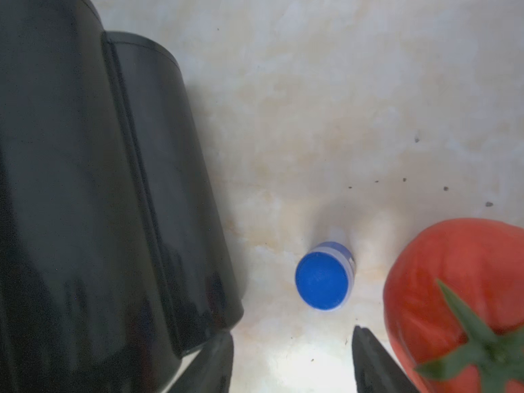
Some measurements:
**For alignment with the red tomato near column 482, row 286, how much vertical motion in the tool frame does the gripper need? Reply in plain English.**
Roughly 22 millimetres up.

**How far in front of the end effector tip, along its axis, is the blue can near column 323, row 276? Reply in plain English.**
Looks like 39 millimetres.

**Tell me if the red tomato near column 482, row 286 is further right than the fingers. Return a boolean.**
true

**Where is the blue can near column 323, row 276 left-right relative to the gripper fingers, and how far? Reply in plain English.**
My estimate is 17 millimetres right.

